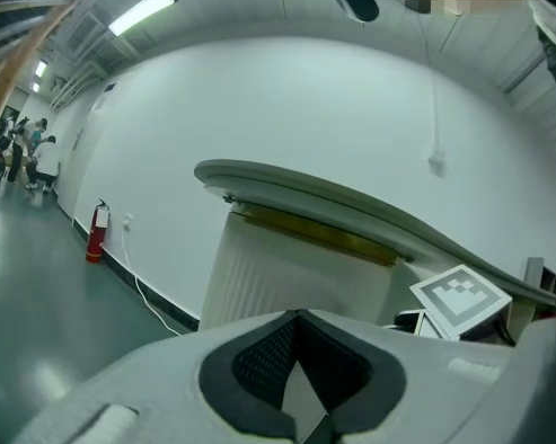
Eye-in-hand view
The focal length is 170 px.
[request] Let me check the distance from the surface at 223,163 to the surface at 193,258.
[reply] about 86.1 cm
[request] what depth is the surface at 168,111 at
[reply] about 109.5 cm
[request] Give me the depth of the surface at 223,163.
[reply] about 16.9 cm
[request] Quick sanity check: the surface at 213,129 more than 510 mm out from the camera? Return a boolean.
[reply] true
